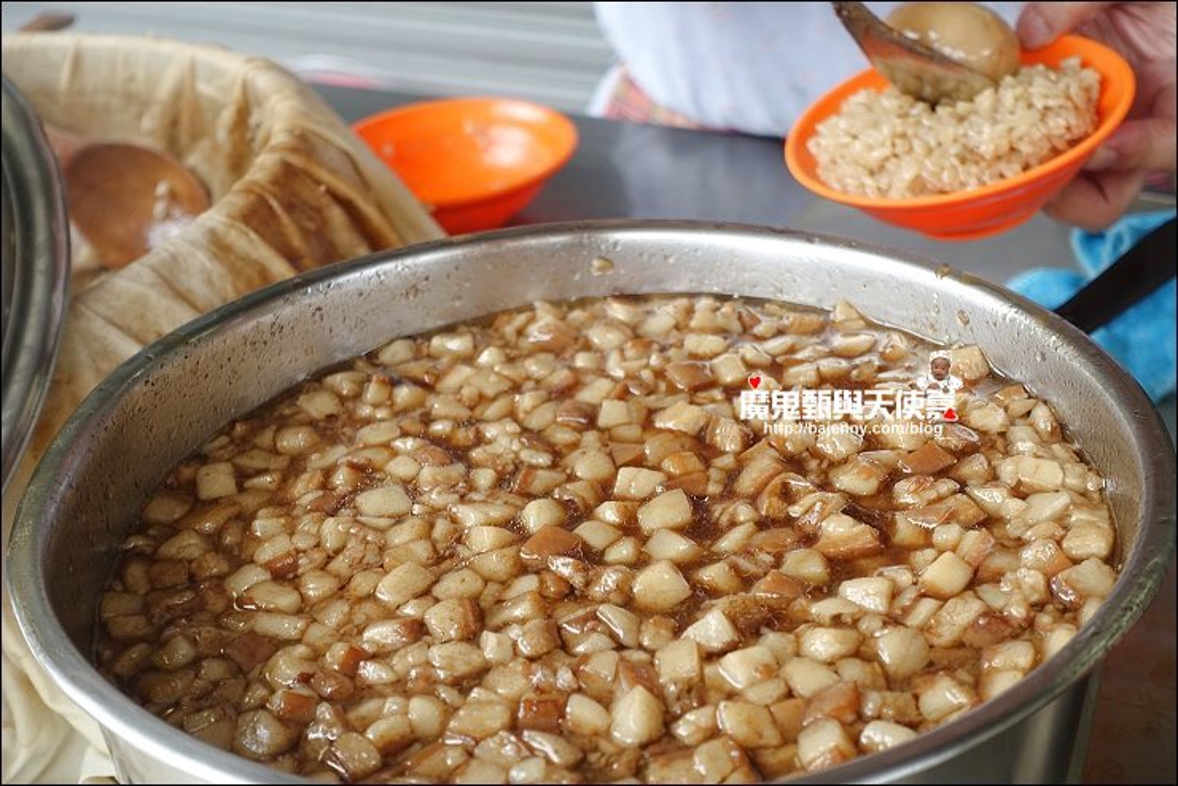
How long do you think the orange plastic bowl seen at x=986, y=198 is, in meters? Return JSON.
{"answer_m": 0.121}

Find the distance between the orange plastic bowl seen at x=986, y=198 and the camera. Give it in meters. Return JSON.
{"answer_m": 0.725}

